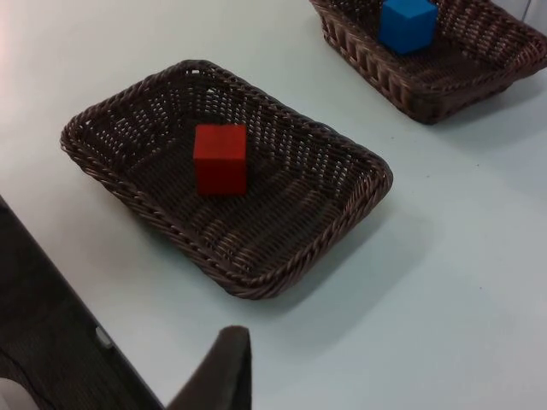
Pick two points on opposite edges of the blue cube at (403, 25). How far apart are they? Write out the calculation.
Actual size ≈ 6.8 cm
Edge pixels: (380, 23), (434, 29)
Size in pixels = √((434 - 380)² + (29 - 23)²) = 54 px
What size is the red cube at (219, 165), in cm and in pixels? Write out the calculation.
Actual size ≈ 6.7 cm
Edge pixels: (219, 125), (220, 193)
Size in pixels = √((220 - 219)² + (193 - 125)²) = 68 px
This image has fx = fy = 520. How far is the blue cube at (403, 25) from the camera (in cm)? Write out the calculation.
Depth = focal length · actual size / size in pixels = 520 · 6.8 / 54 = 65.5 cm
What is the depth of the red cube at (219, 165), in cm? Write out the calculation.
Depth = focal length · actual size / size in pixels = 520 · 6.7 / 68 = 51.2 cm
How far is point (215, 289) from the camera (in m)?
0.45
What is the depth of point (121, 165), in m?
0.55
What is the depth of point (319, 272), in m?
0.47
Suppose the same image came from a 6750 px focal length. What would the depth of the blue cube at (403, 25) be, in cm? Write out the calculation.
Depth = focal length · actual size / size in pixels = 6750 · 6.8 / 54 = 850.0 cm
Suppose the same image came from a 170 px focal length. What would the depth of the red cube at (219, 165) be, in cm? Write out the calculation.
Depth = focal length · actual size / size in pixels = 170 · 6.7 / 68 = 16.8 cm
